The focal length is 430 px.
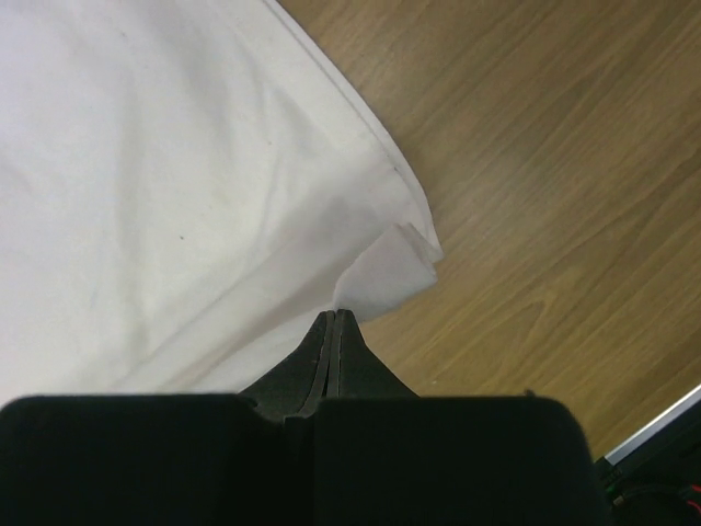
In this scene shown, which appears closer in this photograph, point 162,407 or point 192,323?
point 162,407

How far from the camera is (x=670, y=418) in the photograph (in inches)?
11.01

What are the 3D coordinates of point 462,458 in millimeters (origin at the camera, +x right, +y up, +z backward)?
(8, -14, -31)

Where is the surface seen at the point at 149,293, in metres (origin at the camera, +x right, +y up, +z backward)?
(-0.122, -0.017, -0.255)

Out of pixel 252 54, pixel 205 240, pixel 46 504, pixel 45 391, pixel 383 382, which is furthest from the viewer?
pixel 45 391

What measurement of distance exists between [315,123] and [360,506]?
0.730ft

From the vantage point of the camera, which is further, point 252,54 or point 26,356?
point 26,356

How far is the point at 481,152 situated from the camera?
0.23 metres

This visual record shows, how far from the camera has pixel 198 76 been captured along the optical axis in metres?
0.22

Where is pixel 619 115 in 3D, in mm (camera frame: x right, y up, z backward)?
(144, 81, -230)

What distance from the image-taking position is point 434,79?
0.23m

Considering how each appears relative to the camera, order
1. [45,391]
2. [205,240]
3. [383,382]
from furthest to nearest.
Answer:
[45,391]
[205,240]
[383,382]

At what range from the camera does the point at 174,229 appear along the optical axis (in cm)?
24.5

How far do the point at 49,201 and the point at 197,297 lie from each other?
0.322ft

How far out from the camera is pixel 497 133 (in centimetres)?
23.2

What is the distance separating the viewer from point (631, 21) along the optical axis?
0.715 ft

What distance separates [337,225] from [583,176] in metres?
0.14

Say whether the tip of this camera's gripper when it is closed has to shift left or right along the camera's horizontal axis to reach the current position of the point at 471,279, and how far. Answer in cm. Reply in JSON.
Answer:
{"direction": "right", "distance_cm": 7.6}

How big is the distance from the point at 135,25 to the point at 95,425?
0.811 ft

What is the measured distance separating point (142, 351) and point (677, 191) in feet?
1.08

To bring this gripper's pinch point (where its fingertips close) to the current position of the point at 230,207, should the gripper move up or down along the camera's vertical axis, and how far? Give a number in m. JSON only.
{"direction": "up", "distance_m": 0.052}

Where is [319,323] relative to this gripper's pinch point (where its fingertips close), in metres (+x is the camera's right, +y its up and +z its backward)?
(-0.004, 0.002, 0.018)

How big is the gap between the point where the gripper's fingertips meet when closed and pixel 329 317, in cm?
1.2

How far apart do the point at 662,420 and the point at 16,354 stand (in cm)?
41.6

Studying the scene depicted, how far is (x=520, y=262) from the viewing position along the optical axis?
0.822 feet

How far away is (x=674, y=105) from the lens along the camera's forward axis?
0.23 m

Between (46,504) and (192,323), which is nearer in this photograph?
(46,504)
